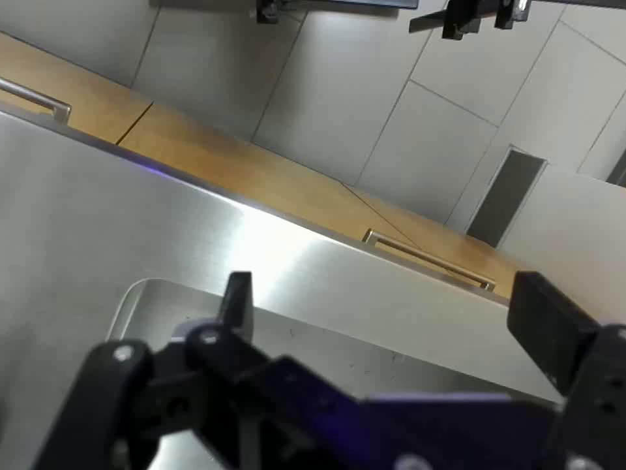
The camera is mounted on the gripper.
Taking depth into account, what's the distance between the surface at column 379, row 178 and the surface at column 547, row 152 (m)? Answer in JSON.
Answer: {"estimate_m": 0.52}
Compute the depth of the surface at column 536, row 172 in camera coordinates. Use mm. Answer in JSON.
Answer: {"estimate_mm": 1297}
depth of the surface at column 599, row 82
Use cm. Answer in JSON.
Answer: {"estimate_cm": 141}
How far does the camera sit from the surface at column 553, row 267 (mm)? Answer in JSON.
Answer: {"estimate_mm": 1150}
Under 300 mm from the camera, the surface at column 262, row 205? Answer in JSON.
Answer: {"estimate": false}
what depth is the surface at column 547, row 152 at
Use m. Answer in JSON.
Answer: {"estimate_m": 1.44}
